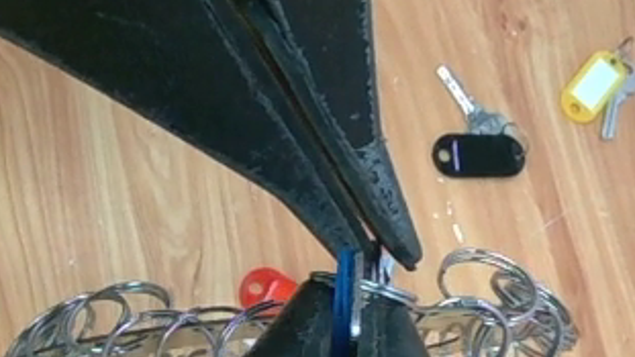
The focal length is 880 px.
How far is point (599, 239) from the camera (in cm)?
43.9
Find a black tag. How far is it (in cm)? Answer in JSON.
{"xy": [474, 156], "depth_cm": 42.3}
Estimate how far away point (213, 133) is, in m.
0.115
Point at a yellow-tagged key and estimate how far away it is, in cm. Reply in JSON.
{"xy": [601, 74], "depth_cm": 46.4}
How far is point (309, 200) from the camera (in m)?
0.135
